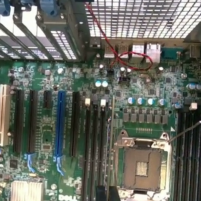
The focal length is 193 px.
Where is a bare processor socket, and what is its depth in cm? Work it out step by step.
Pixel: (142, 168)
Endpoints: (116, 170), (171, 172)
Span in pixels = √((171 − 116)² + (172 − 170)²) = 55 px
Real span ≈ 7.3 cm
Distance = focal length × real span / span in pixels = 193 × 7.3 / 55 = 25.6 cm
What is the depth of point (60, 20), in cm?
16.3
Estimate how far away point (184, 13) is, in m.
0.172
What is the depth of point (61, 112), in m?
0.265
